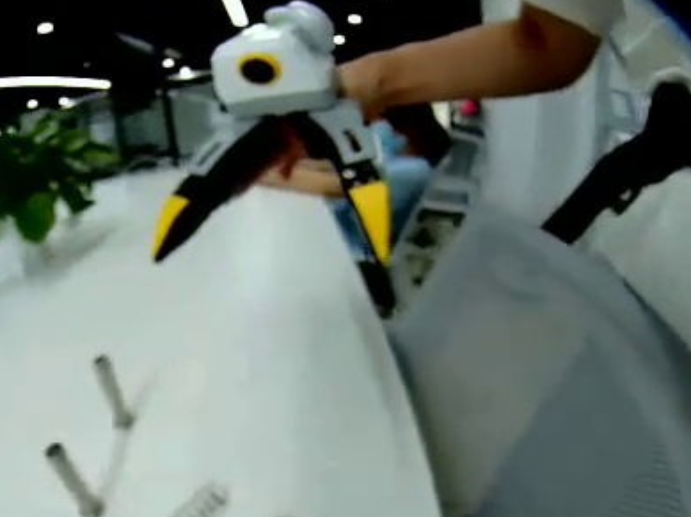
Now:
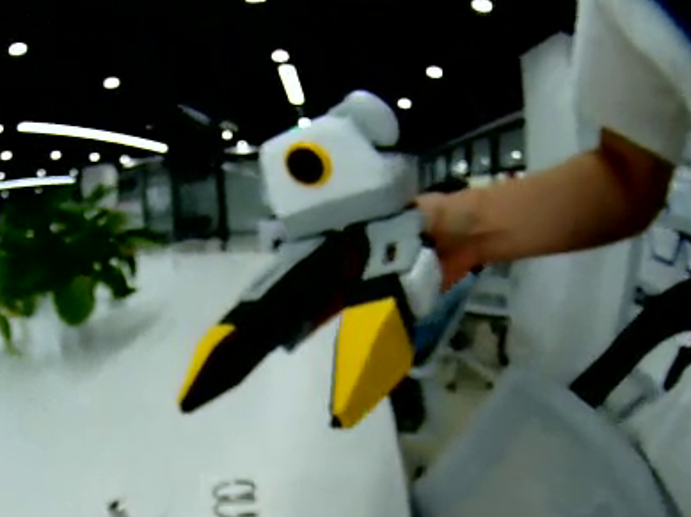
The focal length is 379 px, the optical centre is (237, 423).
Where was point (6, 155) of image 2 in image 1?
out of view
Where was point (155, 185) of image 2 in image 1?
[97, 122]
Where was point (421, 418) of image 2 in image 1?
[391, 306]
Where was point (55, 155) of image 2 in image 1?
out of view
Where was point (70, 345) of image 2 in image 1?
[32, 265]
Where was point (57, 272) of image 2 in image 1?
[14, 195]
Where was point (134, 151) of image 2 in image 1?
[73, 92]
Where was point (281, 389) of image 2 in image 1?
[250, 265]
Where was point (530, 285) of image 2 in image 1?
[492, 186]
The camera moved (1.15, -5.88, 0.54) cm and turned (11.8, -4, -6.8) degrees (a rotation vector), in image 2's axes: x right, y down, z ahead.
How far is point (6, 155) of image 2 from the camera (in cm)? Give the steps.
In image 1: out of view, so can't triangulate
Depth by eye ≈ 378.1 cm
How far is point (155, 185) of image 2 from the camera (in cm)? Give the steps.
In image 1: (97, 122)
Lens distortion: too large to triangulate
Depth by eye ≈ 466.9 cm
